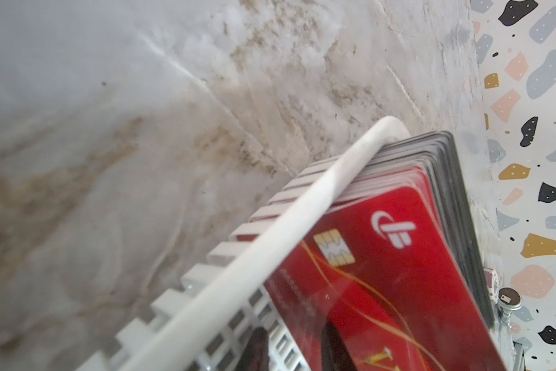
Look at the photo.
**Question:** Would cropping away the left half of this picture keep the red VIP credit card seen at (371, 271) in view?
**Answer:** Yes.

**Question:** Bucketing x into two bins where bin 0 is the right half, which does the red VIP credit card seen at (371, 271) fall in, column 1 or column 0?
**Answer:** Column 0.

